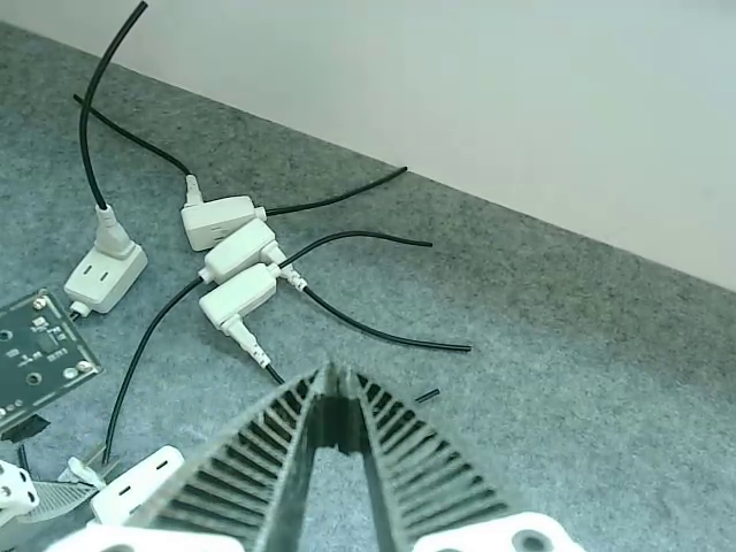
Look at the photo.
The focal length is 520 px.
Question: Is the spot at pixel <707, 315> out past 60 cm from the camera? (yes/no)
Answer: no

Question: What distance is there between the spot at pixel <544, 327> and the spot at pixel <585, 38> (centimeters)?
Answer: I'd say 19.6 cm.

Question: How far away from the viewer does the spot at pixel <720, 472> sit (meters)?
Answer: Depth: 0.356 m.

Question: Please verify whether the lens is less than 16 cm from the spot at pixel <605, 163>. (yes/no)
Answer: no

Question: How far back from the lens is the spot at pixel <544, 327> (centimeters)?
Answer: Maybe 38.8 cm.

